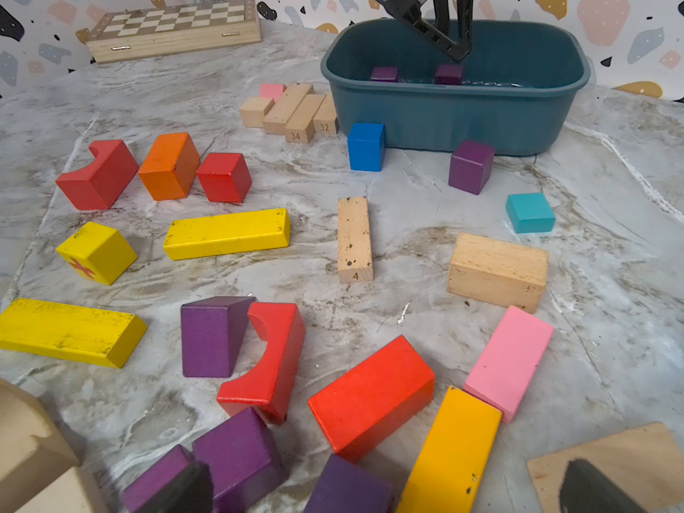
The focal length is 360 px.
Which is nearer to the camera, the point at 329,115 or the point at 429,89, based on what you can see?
the point at 429,89

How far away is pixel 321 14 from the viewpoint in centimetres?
65.2

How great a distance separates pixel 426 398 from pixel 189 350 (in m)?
0.14

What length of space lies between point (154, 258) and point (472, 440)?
0.863ft

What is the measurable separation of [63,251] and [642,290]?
40.1cm

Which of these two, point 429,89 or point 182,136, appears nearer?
point 429,89

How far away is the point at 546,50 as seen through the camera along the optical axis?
0.38 metres

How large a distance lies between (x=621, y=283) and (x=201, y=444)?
0.887 feet

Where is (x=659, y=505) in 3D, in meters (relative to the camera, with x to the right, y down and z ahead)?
(0.133, 0.097, 0.130)

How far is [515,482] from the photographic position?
0.525 feet

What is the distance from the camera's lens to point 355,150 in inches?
13.10

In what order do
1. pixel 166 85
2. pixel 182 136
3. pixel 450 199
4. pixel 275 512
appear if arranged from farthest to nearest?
pixel 166 85 > pixel 182 136 > pixel 450 199 > pixel 275 512

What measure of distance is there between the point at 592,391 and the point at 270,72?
0.51m

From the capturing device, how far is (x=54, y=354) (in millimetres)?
247

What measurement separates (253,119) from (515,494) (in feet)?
1.31

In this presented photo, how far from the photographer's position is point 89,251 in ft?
0.90

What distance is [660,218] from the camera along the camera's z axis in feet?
0.85

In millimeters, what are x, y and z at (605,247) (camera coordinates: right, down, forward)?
(199, -7, 248)

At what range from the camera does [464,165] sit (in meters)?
0.30

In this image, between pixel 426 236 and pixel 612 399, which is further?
pixel 426 236

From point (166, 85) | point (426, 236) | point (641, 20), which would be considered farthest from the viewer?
point (166, 85)

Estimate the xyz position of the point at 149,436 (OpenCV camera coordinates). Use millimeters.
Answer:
(-104, 93, 209)

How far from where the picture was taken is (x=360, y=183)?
0.34 m
